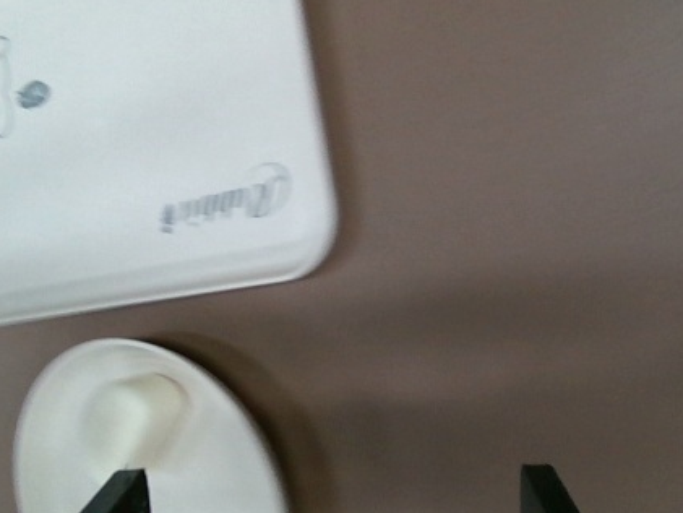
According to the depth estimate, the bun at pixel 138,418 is 35.8 cm from the camera.
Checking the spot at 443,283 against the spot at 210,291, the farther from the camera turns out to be the spot at 210,291.
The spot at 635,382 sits 26.4 cm from the camera.
